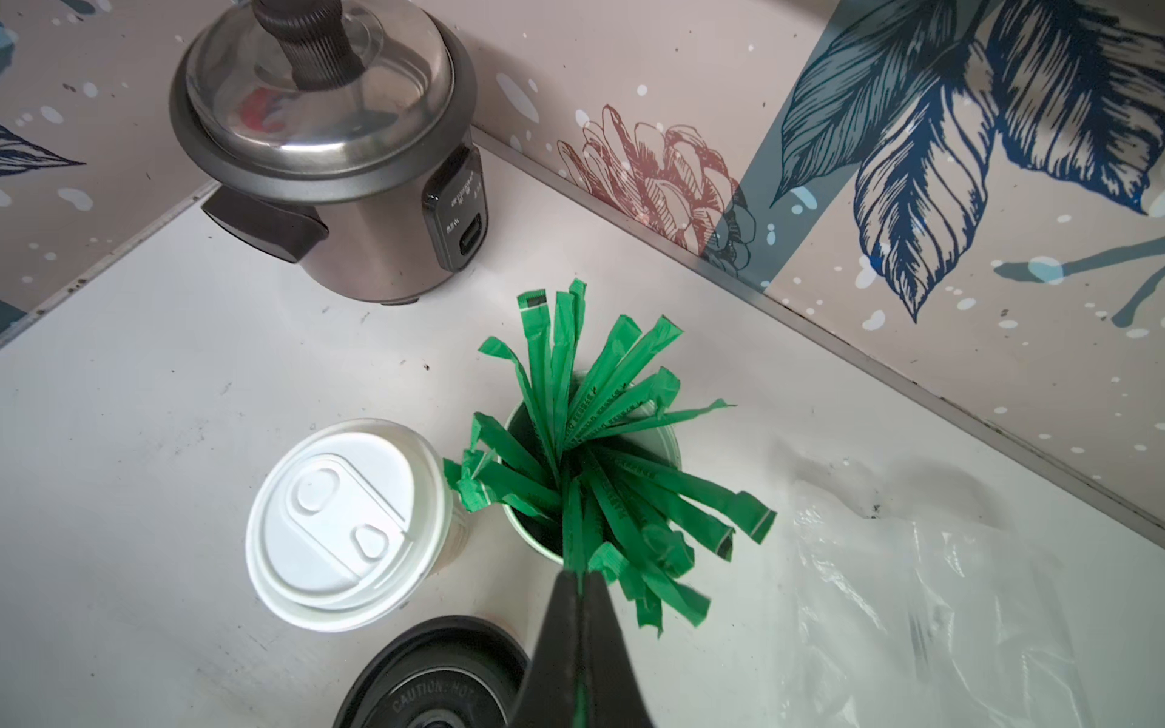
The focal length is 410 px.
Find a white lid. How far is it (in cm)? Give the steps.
Pixel: (354, 504)
Endpoints: (305, 440), (390, 610)
Apparent size = sqrt((390 - 305)**2 + (610 - 440)**2) = 190 px
Real size ~ 8.4 cm
Depth = focal length * real size / apparent size = 410 * 8.4 / 190 = 18.1 cm
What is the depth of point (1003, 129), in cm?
29.4
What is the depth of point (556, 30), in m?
0.412
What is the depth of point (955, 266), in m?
0.376
